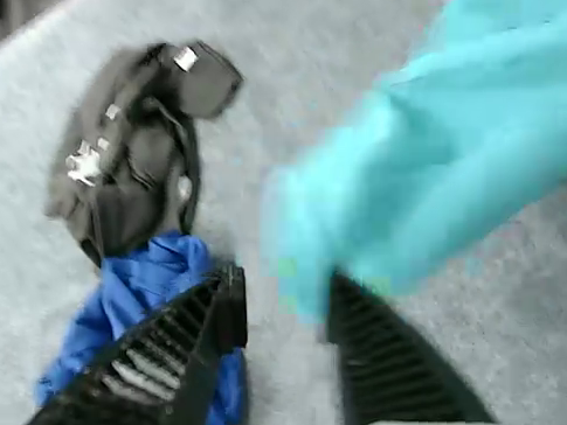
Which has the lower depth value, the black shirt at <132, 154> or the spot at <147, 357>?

The spot at <147, 357>

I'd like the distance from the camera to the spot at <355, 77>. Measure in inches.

Approx. 14.5 in

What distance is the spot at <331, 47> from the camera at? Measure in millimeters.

Approx. 382 mm

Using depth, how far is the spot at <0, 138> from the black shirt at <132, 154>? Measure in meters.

Approx. 0.248 m

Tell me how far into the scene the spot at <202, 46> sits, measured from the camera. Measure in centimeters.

Approx. 42.2 cm

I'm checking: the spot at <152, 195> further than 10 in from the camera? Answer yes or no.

Yes

